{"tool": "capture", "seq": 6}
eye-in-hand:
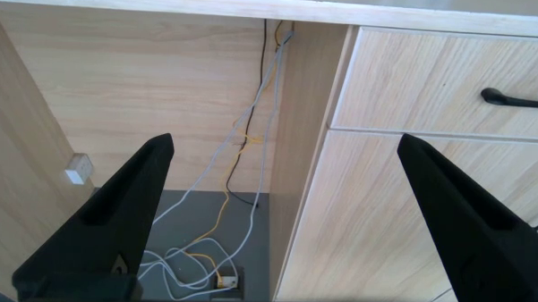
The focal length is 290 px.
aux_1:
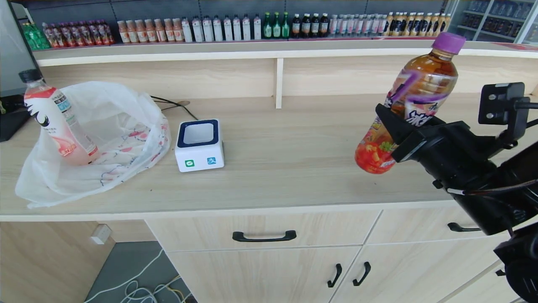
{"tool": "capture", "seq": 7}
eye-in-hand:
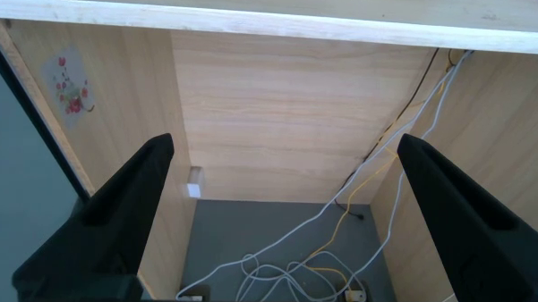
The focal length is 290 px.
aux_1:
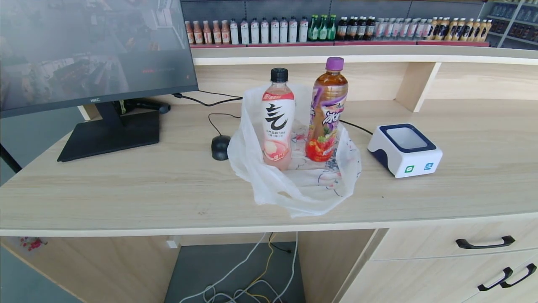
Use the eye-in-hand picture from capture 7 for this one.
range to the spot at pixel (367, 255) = 1112mm.
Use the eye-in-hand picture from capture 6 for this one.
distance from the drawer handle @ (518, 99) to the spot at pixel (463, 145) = 92mm.
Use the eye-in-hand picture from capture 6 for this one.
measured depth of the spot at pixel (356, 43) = 278mm.
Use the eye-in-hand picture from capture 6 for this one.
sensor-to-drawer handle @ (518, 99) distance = 314mm.
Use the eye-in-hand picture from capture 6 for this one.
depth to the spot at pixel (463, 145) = 392mm.
